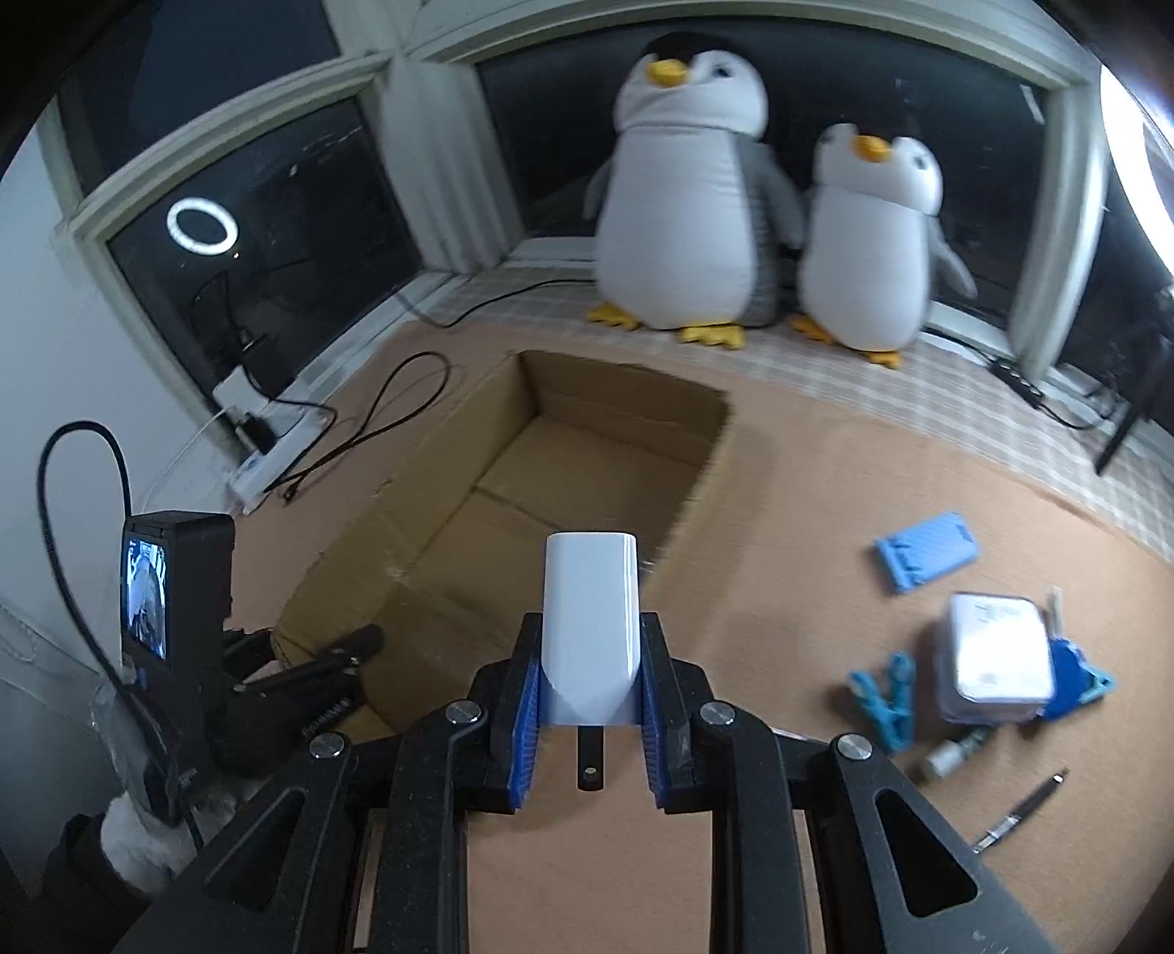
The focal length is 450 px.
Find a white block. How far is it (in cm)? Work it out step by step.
Pixel: (591, 624)
Edges: (542, 628), (639, 628)
Apparent size = 639 - 542 = 97 px
True size ~ 2.2 cm
Depth = focal length * true size / apparent size = 450 * 2.2 / 97 = 10.2 cm
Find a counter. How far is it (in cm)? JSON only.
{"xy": [771, 514], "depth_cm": 26.7}
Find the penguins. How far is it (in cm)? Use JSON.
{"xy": [690, 191], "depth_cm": 29.3}
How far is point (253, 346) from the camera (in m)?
0.350
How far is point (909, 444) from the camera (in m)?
0.275
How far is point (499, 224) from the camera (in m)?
0.535
